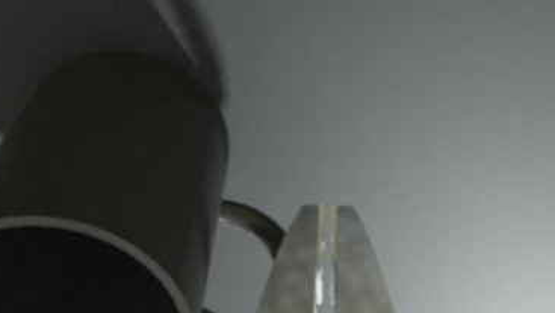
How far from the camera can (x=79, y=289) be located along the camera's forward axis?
1.083 feet

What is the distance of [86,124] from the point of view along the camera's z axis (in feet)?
0.912

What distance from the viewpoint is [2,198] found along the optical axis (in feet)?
0.804

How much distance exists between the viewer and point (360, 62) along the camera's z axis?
0.326 meters

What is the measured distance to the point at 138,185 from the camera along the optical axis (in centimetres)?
26.0

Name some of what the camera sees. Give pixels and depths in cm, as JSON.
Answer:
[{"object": "mug", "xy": [105, 179], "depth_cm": 25.5}]

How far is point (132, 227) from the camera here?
0.800 ft

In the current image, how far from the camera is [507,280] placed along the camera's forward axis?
0.380 m

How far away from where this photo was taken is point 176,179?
0.276 metres
